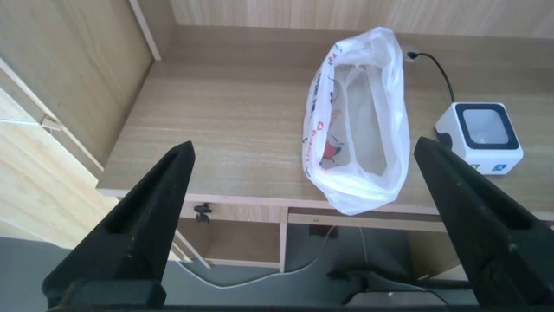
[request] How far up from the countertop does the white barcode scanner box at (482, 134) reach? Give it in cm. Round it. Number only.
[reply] 7
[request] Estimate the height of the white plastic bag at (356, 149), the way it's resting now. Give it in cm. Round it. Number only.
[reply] 9
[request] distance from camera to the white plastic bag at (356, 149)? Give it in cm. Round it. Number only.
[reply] 51
